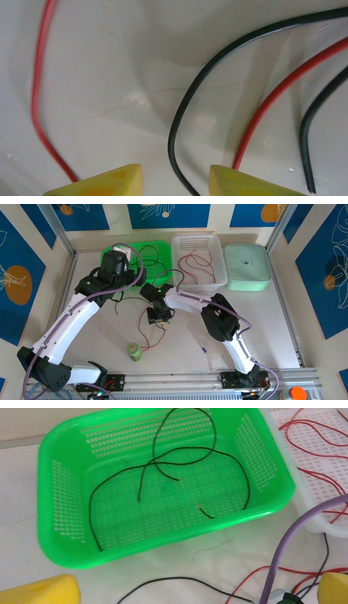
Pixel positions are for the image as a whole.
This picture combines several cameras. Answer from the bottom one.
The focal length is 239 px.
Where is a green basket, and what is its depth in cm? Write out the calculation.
Position in the image: (54, 503)
Edge pixels: (37, 505), (273, 436)
Span in pixels = √((273 − 37)² + (505 − 436)²) = 246 px
Physical span ≈ 36.7 cm
Depth = focal length × physical span / span in pixels = 239 × 36.7 / 246 = 35.7 cm
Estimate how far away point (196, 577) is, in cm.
37.9
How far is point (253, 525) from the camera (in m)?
0.418
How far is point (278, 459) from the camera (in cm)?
36.5
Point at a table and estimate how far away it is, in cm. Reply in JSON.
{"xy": [193, 558], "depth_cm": 39.3}
